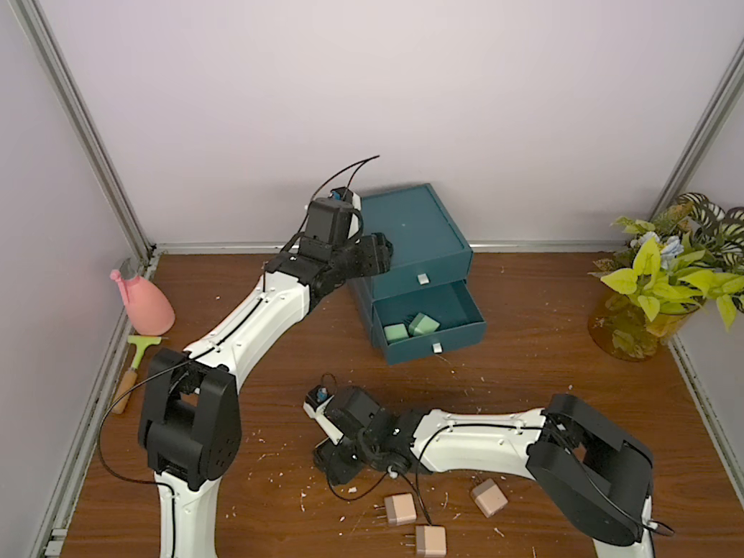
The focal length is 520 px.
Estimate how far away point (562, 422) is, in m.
0.553
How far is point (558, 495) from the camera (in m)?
0.503
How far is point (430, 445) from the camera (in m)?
0.626
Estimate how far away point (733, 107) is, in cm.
95.1
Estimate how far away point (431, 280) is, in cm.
92.3
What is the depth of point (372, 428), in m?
0.709
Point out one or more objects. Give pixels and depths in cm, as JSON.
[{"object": "teal middle drawer", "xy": [462, 328], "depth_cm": 90.1}, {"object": "dark teal drawer cabinet", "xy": [423, 300], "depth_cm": 91.8}, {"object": "green wooden handled brush", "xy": [138, 340], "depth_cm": 108.1}, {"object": "amber glass vase", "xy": [640, 313], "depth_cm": 79.9}, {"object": "green artificial plant", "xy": [699, 249], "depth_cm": 86.9}]
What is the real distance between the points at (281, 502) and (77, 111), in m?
0.799
